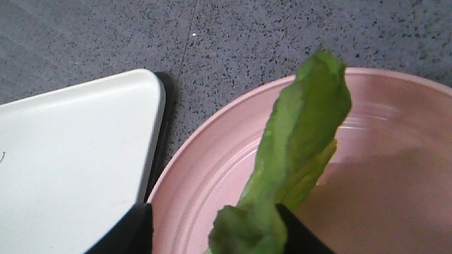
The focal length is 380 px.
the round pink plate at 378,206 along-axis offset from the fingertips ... 4 centimeters.
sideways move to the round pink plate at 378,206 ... Right 8 centimeters.
